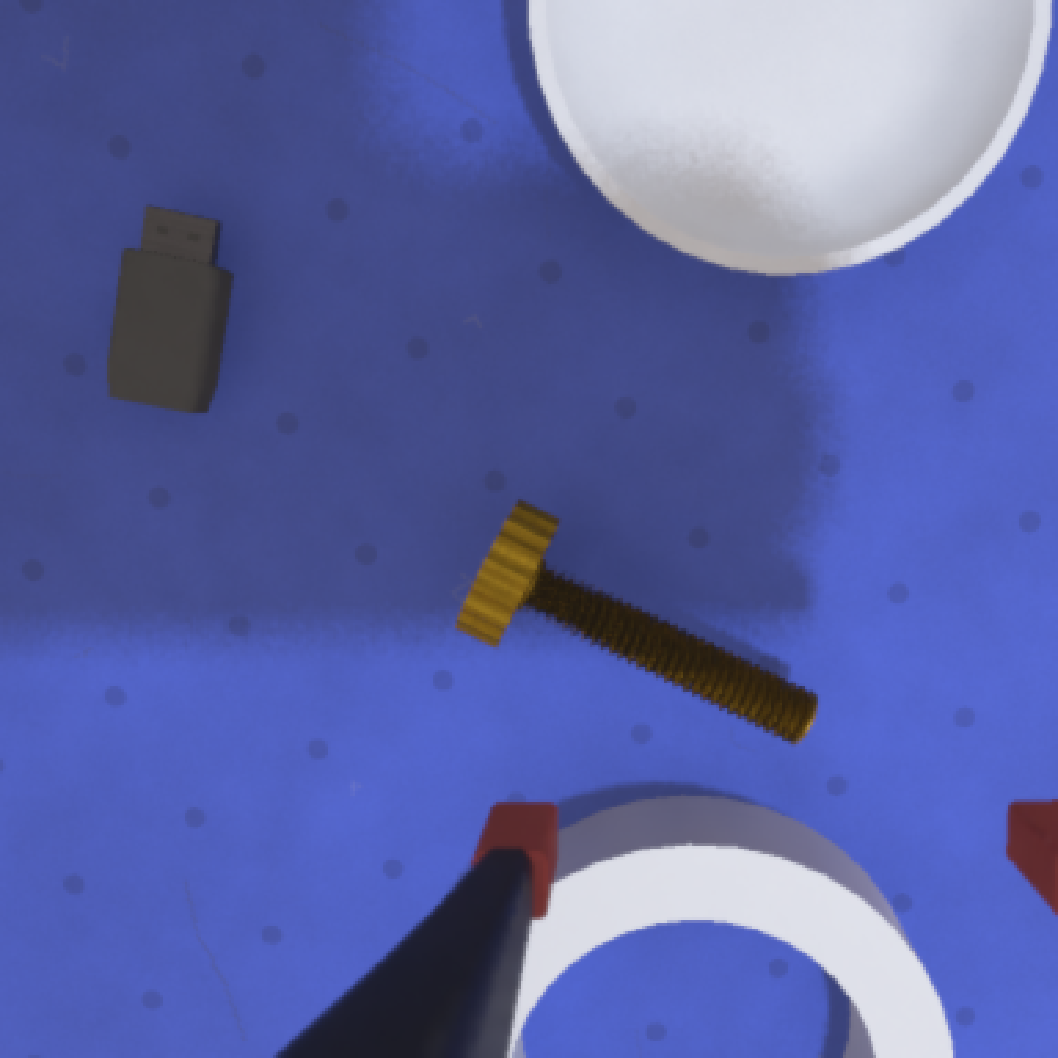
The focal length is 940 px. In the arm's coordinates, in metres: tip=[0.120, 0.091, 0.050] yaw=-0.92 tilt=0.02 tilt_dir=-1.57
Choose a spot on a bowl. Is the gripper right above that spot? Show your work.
Bowl: pixel (789, 117)
Spot straight below the gripper: (730, 692)
Error right in the picture ≈ 0.013 m
Error up in the picture ≈ 0.113 m
Picture right, in the arm's axes = (cos(yaw), sin(yaw)) = (cos(-0.92), sin(-0.92)) = (0.606, -0.796)
Picture up, in the arm's axes = (-sin(yaw), cos(yaw)) = (0.796, 0.606)
Move = error right × picture right + error up × picture up = 0.013 × (0.606, -0.796) + 0.113 × (0.796, 0.606) = (0.098, 0.058) m
Target = tip + move = (0.120, 0.091) + (0.098, 0.058) = (0.218, 0.149) m
Length of the move = √(0.098² + 0.058²) = 0.114 m
Lined up (within 0.02 m)? 0.114 ≥ 0.02, so no
